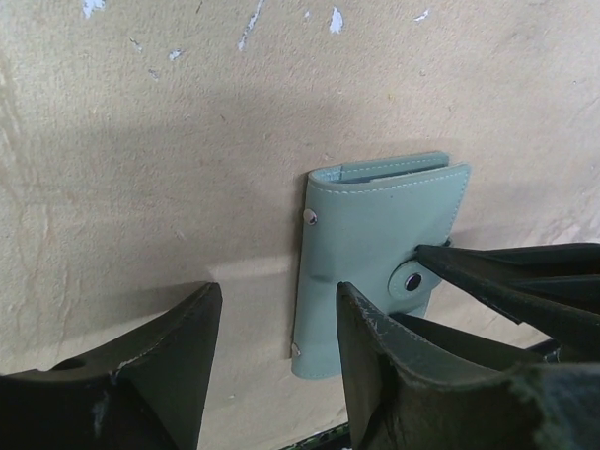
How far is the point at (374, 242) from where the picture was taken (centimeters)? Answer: Estimated at 15.5 centimeters.
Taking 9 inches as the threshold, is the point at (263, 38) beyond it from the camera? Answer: no
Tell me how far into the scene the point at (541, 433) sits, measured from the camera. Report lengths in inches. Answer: Close to 1.3 inches.
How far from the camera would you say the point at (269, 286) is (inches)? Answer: 6.5 inches, roughly.
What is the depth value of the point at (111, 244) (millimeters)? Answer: Around 123 millimeters.
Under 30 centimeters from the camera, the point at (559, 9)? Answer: yes
